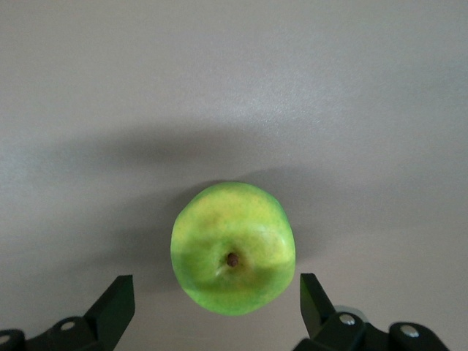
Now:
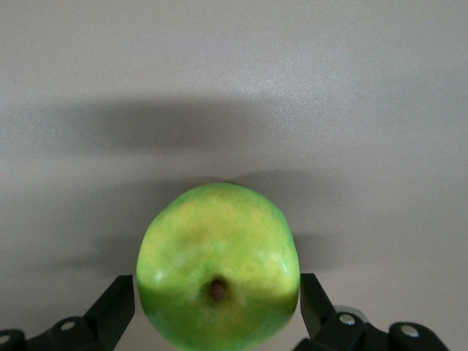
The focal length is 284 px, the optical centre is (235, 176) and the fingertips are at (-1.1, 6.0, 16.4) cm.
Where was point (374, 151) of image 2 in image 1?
[346, 143]
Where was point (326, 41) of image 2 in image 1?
[294, 63]
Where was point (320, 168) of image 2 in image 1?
[304, 163]
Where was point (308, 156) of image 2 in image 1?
[293, 154]
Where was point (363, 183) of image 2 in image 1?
[341, 171]
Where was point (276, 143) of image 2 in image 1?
[266, 147]
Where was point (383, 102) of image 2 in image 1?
[346, 104]
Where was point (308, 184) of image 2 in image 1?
[296, 177]
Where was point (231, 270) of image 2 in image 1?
[241, 241]
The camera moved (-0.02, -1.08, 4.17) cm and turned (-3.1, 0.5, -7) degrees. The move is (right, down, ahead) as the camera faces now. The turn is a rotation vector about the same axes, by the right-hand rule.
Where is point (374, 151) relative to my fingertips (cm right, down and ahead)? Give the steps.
Match in image 1: (346, 143)
Lens distortion: small
With the camera's turn undone = (346, 143) rotated by (3.1, -0.5, 7) degrees = (348, 141)
Parallax in x = 348 - 374 = -26 px
Pixels from centre = 348 - 235 = 113 px
Depth = (focal length * move right - pixels from centre * move ahead) / parallax = (284 * (-0.02) - 113 * 4.17) / (-26) = (-5.68 - 471.21) / (-26) = -476.89 / (-26) = 18.3 cm
Right of the camera = (x - centre x) * depth / focal length = (374 - 235) * 18.3 / 284 = 9.0 cm
Down from the camera = (y - centre y) * depth / focal length = (151 - 176) * 18.3 / 284 = -1.6 cm
From the fingertips = (right, down, depth) - fingertips = (9.0, -1.6, 18.3) - (-1.1, 6.0, 16.4) = (10.1, -7.6, 1.9) cm
Between the fingers? no
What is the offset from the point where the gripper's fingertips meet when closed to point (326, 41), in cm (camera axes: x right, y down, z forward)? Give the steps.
Match in image 1: (294, 63)
Lens distortion: small
With the camera's turn undone = (294, 63) rotated by (3.1, -0.5, 7) degrees = (307, 53)
Parallax in x = 307 - 326 = -19 px
Pixels from centre = 307 - 235 = 72 px
Depth = (focal length * move right - pixels from centre * move ahead) / parallax = (284 * (-0.02) - 72 * 4.17) / (-19) = (-5.68 - 300.24) / (-19) = -305.92 / (-19) = 16.1 cm
Right of the camera ≈ 5.2 cm
Down from the camera ≈ -7.8 cm
From the fingertips = (right, down, depth) - fingertips = (5.2, -7.8, 16.1) - (-1.1, 6.0, 16.4) = (6.3, -13.8, -0.3) cm
Between the fingers? no
